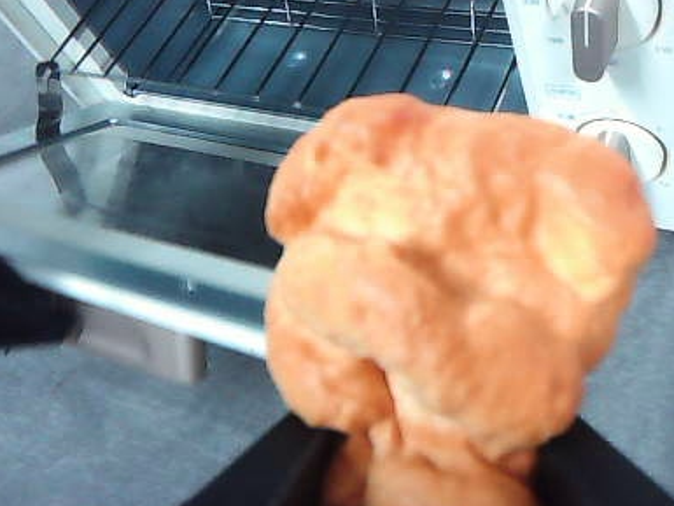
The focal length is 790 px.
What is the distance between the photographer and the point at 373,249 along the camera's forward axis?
3.82 inches

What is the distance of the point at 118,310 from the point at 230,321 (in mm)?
44

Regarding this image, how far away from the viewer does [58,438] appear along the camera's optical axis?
423 mm

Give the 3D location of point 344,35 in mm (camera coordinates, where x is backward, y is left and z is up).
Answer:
(-493, -4, 137)

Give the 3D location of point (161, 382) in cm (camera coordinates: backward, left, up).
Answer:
(-42.0, 8.8, -6.6)

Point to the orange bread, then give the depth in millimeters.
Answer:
[449, 281], 97 millimeters

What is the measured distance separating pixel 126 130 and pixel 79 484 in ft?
0.65

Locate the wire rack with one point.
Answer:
(328,7)

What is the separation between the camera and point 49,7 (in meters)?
0.43

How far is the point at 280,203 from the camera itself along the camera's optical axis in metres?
0.11

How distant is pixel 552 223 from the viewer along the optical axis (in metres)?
0.10

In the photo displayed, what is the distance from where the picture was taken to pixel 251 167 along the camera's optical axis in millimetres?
405

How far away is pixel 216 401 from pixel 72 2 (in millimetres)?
226

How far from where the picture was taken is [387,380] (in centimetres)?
10.0

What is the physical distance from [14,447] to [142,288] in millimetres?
208

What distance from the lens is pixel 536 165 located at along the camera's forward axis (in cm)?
10.1

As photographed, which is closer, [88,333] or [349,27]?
[88,333]

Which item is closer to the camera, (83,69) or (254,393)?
(254,393)

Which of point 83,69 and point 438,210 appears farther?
point 83,69
